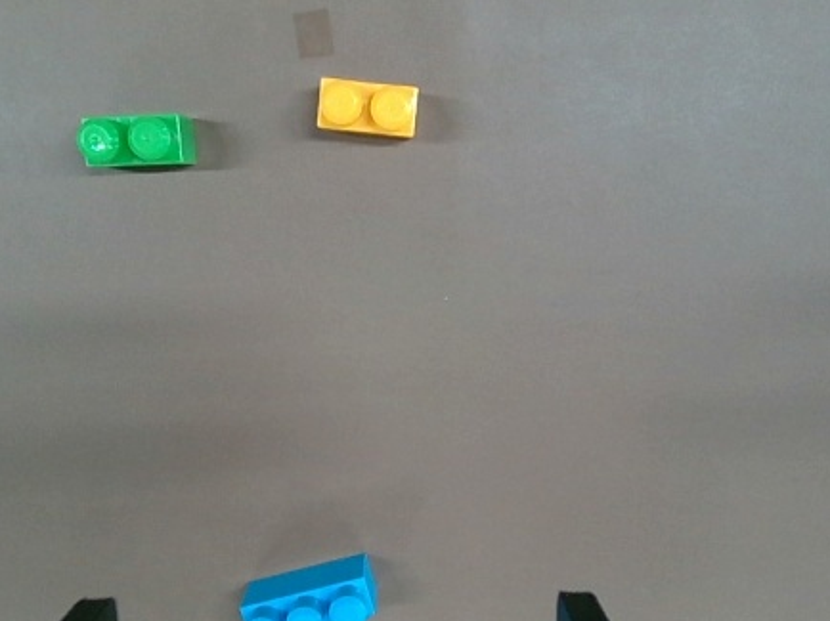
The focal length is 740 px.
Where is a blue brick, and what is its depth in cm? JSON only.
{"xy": [306, 599], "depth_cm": 53.7}
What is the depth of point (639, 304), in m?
0.534
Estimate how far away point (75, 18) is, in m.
0.491
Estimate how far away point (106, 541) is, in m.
0.567
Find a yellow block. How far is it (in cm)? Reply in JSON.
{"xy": [370, 111], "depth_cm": 47.0}
